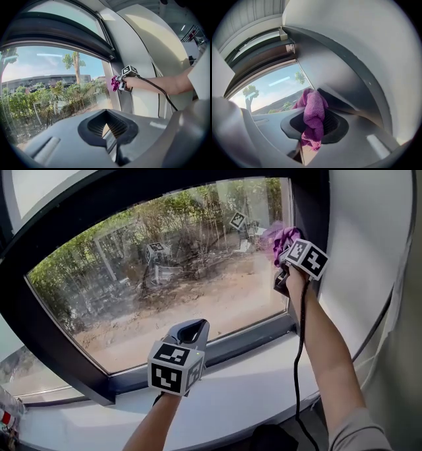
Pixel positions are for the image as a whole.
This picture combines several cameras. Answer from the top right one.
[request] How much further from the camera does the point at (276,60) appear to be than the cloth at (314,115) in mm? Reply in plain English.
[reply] The point at (276,60) sits 95 millimetres further back.
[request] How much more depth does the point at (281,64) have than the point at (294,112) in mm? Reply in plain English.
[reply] Estimated 117 millimetres.
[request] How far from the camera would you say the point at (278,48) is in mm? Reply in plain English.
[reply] Maybe 142 millimetres.
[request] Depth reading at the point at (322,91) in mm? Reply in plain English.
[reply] It's 114 millimetres away.
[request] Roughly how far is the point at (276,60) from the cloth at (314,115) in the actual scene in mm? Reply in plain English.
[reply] It comes to 238 millimetres.
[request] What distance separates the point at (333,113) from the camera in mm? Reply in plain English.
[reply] Looks like 71 millimetres.
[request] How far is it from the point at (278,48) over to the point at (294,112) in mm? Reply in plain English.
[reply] It comes to 226 millimetres.
